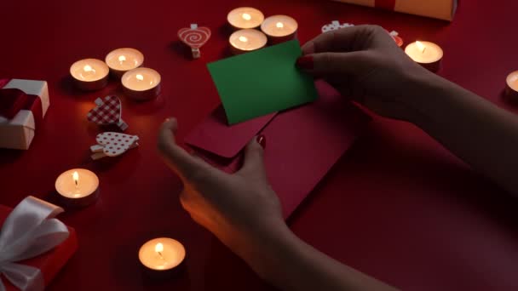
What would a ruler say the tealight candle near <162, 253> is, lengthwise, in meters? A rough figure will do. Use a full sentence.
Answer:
The real-world length of the tealight candle near <162, 253> comes to approximately 0.04 meters.
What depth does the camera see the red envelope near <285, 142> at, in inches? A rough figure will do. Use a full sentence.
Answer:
The depth of the red envelope near <285, 142> is 33 inches.
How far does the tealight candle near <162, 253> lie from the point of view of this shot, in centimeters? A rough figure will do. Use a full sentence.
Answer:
The estimated depth of the tealight candle near <162, 253> from the camera is 77 centimeters.
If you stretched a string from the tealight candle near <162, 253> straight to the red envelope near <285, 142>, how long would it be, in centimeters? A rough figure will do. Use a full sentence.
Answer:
In the real scene, the tealight candle near <162, 253> and the red envelope near <285, 142> are separated by 15 centimeters, point to point.
